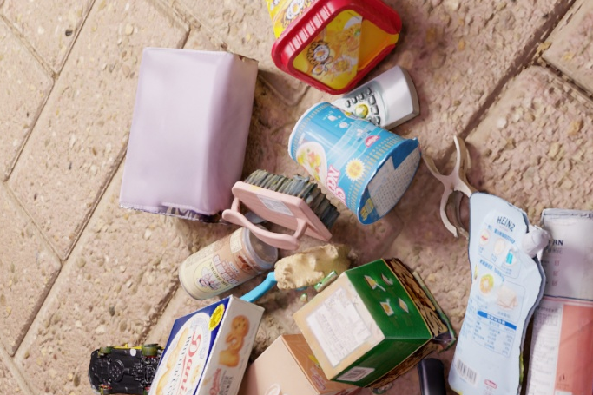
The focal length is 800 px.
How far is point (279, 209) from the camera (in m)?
0.832
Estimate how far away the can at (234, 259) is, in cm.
94.5
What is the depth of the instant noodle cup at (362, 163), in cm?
81.2
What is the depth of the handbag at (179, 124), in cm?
95.3
